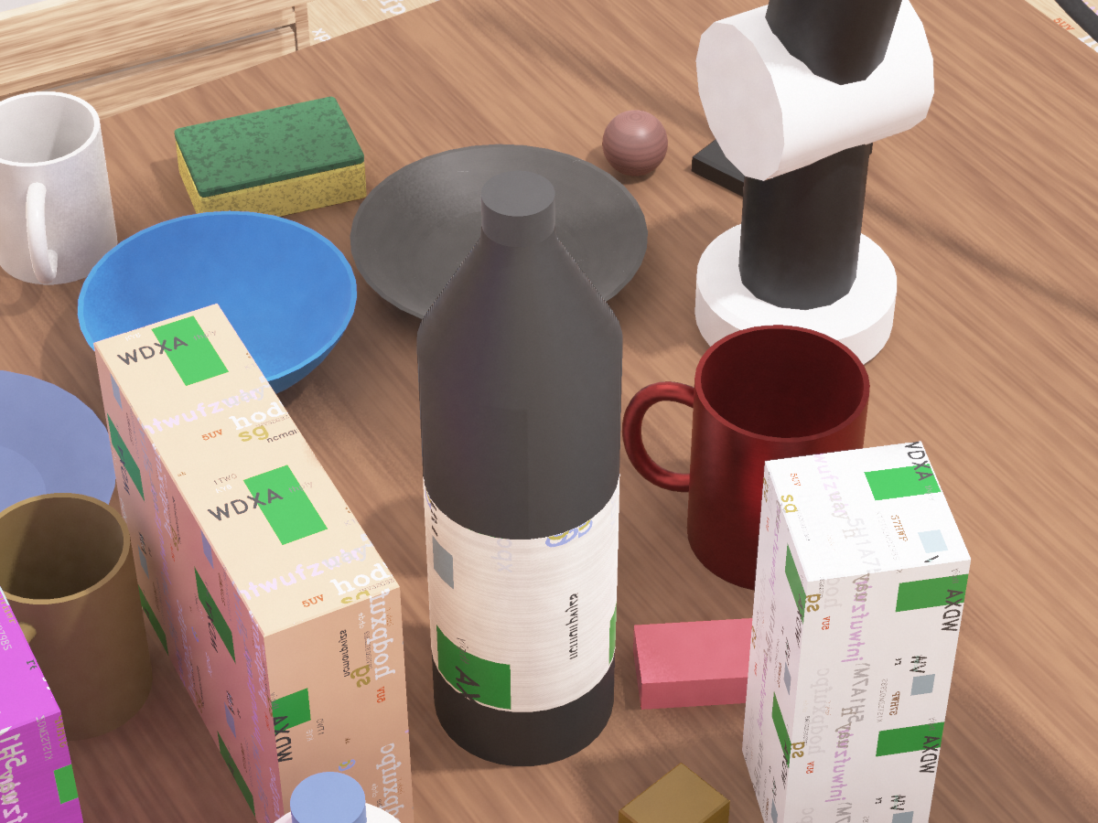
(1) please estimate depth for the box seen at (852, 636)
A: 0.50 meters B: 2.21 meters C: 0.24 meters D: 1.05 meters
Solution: D
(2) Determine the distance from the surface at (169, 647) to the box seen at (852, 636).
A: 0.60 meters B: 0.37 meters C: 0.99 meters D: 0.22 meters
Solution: B
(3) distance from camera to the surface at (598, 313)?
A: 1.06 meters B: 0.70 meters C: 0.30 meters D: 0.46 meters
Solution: A
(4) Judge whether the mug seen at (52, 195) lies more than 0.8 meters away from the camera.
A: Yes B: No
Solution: A
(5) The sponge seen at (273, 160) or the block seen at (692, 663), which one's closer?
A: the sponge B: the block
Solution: B
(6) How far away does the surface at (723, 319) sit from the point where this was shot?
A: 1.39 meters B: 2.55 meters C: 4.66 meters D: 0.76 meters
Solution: A
